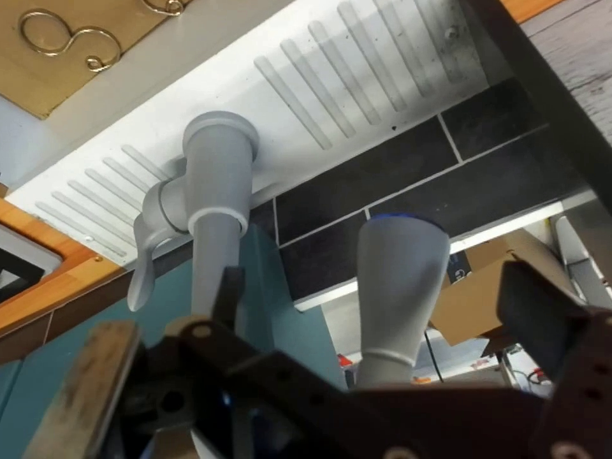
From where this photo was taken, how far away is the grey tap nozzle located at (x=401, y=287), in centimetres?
19
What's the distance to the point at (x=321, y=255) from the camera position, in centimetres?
31
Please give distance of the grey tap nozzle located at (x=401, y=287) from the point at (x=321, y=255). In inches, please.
5
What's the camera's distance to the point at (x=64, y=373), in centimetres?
34
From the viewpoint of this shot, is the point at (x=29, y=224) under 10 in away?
No
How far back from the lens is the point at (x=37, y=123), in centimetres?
41
